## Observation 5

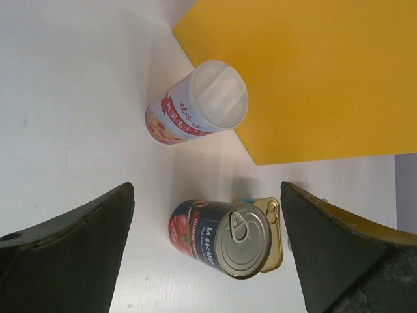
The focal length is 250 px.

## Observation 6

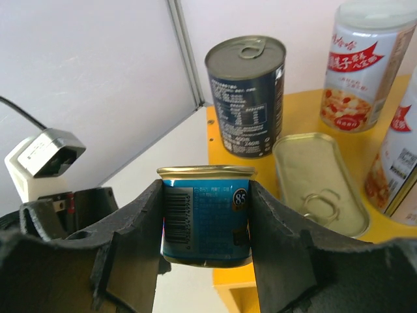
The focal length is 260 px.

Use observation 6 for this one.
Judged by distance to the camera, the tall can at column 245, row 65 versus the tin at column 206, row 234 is farther.
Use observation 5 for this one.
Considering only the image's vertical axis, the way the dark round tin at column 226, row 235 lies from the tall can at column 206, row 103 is down.
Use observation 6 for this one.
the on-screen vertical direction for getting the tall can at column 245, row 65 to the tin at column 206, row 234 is down
